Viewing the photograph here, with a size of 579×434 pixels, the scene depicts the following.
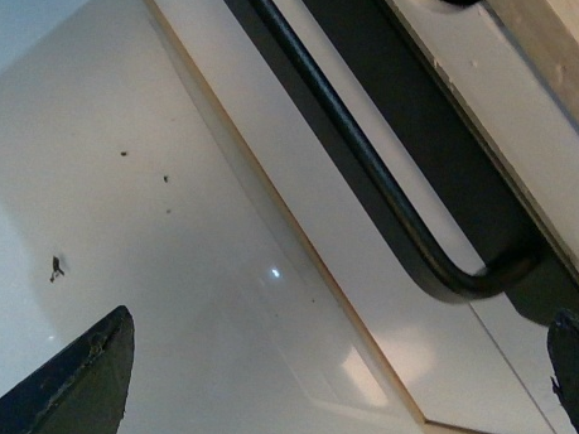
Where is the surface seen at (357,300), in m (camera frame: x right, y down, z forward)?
(0.037, 0.046, 0.275)

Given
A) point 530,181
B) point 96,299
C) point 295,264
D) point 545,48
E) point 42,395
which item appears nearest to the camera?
point 42,395

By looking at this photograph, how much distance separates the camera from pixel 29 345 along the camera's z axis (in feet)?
0.844

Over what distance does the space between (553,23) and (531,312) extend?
0.086 m

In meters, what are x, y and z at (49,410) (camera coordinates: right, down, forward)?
(-0.034, 0.028, 0.072)

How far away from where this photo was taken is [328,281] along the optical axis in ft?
0.975

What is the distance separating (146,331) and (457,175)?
193 millimetres

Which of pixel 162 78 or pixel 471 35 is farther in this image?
pixel 162 78

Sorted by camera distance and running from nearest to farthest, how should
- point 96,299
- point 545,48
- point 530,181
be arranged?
point 545,48 < point 530,181 < point 96,299

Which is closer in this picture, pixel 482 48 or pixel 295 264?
pixel 482 48

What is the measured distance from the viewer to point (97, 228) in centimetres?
28.1

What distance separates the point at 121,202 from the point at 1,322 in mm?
86

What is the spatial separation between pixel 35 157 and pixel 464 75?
241 mm

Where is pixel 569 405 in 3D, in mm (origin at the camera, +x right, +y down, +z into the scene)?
(53, 36, 93)

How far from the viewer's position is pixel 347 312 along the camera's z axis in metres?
0.297

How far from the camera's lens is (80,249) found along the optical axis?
0.905 feet

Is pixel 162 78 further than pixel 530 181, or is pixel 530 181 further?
pixel 162 78

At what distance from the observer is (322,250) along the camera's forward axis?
281 millimetres

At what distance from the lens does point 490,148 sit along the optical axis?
5.51 inches

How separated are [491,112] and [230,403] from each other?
21.0 cm

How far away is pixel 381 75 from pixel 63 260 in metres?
0.202

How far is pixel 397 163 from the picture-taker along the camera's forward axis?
174mm

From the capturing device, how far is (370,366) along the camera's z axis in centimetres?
29.9
